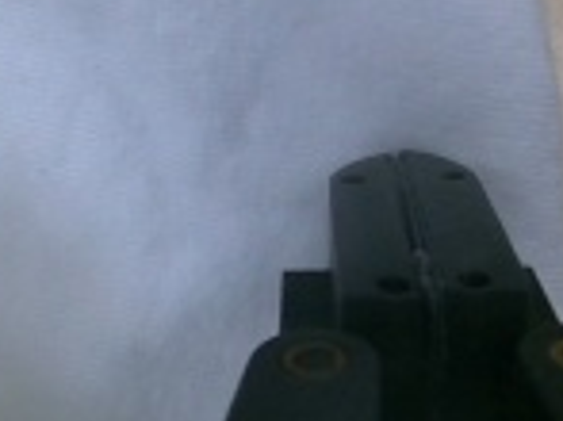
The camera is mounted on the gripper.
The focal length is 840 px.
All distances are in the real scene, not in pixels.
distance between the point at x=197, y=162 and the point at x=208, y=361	2.4 centimetres
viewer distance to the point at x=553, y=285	10.8 centimetres
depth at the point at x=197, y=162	9.8 centimetres
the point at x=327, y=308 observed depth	8.1 centimetres
